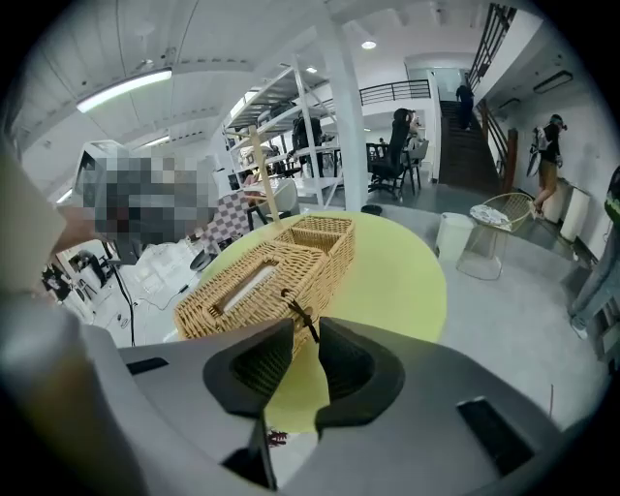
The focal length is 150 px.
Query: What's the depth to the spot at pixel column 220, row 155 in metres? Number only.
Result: 4.369
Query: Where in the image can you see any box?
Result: column 261, row 281
